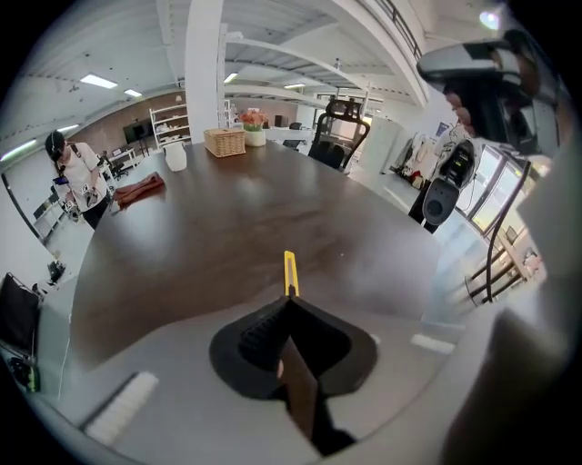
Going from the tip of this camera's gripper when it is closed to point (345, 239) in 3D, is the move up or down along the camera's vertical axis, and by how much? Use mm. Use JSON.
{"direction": "up", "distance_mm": 41}

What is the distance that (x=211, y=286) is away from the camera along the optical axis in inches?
6.08

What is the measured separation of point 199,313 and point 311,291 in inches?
5.47

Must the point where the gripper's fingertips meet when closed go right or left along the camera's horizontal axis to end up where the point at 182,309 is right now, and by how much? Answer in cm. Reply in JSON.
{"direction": "left", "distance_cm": 13.6}

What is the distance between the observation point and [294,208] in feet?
0.941

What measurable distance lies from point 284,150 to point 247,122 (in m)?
0.224

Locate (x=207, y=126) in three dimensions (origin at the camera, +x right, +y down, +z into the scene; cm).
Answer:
(-57.6, -74.8, 73.9)

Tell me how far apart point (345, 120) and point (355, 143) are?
0.234 metres

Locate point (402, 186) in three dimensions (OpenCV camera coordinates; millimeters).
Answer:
(3096, -1268, 3056)

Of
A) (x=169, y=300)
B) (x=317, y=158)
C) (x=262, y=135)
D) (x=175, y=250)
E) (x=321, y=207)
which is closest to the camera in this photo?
(x=169, y=300)

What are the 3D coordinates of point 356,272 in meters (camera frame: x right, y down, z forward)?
(0.103, 0.062, 0.194)

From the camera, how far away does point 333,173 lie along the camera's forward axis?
46.7 centimetres

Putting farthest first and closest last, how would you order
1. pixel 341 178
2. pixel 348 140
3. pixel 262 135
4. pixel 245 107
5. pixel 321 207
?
pixel 245 107, pixel 348 140, pixel 262 135, pixel 341 178, pixel 321 207

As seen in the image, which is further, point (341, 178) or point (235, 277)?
point (341, 178)

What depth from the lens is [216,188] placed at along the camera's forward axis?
315mm

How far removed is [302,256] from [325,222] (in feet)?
0.316

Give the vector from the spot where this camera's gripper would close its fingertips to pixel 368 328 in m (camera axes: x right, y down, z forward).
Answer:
(0.090, 0.066, 0.026)

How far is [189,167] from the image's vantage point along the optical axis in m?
0.406

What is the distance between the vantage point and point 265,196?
1.009 ft

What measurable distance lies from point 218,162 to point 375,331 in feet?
2.043

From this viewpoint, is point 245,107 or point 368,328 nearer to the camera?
point 368,328

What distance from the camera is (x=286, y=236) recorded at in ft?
0.755

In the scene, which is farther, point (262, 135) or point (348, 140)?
point (348, 140)

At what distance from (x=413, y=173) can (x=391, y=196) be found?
2096 millimetres

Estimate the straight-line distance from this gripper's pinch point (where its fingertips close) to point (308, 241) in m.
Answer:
0.127

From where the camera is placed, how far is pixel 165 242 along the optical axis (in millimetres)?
186

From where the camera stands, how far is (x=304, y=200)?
0.314m
